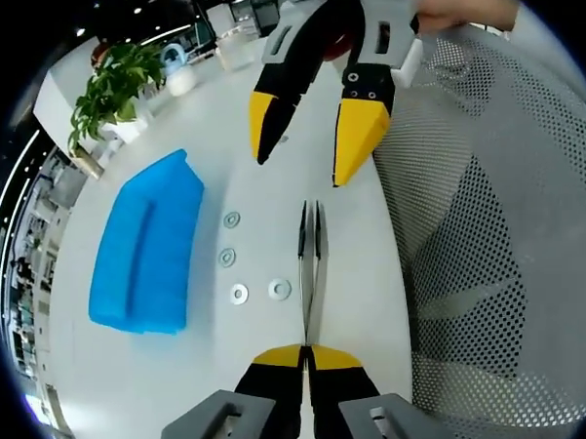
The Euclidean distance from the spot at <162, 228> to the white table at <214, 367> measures 4.6 inches.
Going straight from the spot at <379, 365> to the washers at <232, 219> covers 6.6 inches.
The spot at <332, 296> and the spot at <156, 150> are 16.7 inches apart.
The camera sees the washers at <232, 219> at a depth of 7.3 inches.
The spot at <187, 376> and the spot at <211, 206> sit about 6.5 inches from each other.
